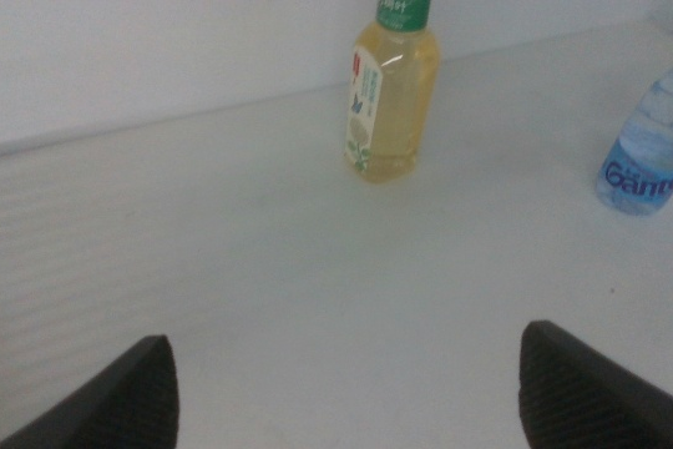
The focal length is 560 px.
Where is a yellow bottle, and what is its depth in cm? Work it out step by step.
Pixel: (391, 92)
Edge pixels: (351, 86), (431, 94)
Span in the image = sqrt((431 - 351)^2 + (94 - 86)^2) = 80 px
Real span: about 6.9 cm
Depth = focal length * real span / span in the image = 560 * 6.9 / 80 = 48.3 cm
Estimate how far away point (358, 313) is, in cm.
43.7
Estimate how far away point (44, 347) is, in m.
0.405
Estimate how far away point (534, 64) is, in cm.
70.3
